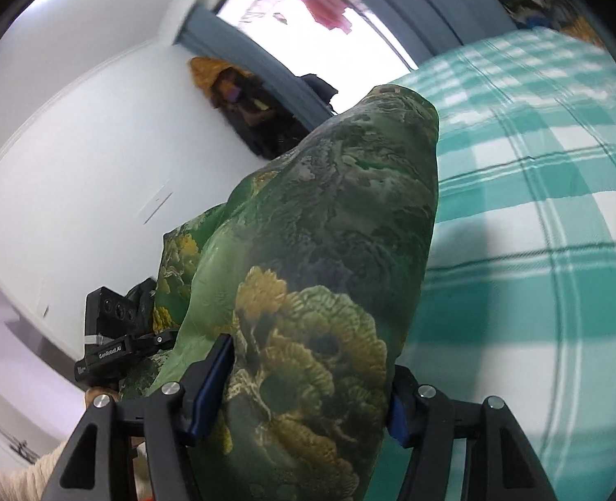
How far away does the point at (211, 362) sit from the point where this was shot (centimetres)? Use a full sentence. The point at (211, 362) is at a depth of 8.1 cm.
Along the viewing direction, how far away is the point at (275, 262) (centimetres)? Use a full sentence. In this image, the depth of the point at (275, 262) is roughly 8.8 cm.
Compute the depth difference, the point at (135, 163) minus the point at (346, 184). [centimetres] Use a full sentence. The extra depth of the point at (135, 163) over the point at (346, 184) is 139.6 cm.
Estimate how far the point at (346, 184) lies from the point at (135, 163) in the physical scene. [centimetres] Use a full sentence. The segment joining the point at (135, 163) and the point at (346, 184) has a length of 201.7 cm.
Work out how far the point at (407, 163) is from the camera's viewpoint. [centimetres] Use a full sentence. The point at (407, 163) appears at a camera distance of 10.7 cm.
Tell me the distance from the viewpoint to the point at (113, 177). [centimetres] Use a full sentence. The distance between the lens and the point at (113, 177) is 137.4 cm.
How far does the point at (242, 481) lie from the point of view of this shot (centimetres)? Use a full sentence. The point at (242, 481) sits 5.6 cm from the camera.
